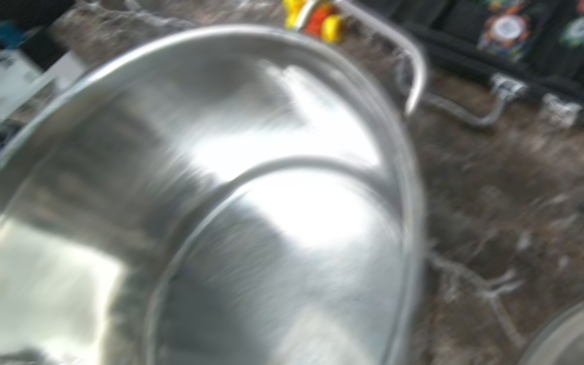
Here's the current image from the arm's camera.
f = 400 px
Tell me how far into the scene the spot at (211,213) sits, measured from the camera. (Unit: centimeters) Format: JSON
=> {"estimate_cm": 41.7}
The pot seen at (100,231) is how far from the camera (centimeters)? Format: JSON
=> {"estimate_cm": 33.7}
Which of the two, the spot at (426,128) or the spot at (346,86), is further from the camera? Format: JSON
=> {"estimate": "spot at (426,128)"}
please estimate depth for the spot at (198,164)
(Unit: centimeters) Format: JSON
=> {"estimate_cm": 36.0}
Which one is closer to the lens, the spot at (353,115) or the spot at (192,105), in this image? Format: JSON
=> {"estimate": "spot at (353,115)"}
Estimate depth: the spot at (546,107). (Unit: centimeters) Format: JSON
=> {"estimate_cm": 30.0}
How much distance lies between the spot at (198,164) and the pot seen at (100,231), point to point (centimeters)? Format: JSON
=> {"estimate_cm": 8.3}
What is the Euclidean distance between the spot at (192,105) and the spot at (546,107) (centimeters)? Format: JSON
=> {"estimate_cm": 28.5}
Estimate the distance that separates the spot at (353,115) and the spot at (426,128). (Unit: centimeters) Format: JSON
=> {"estimate_cm": 14.6}
